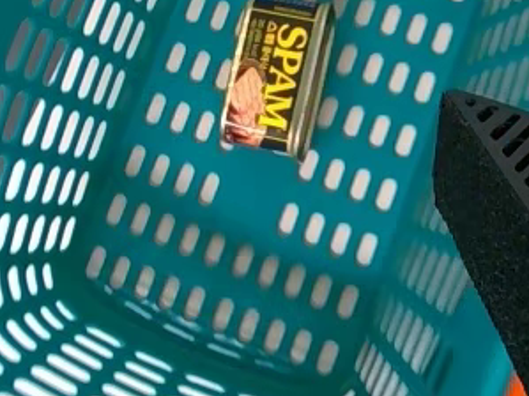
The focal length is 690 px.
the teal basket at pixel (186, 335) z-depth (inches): 18
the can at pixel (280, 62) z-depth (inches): 16
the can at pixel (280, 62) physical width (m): 0.06
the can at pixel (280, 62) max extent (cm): 9
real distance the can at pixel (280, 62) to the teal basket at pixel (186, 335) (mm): 187
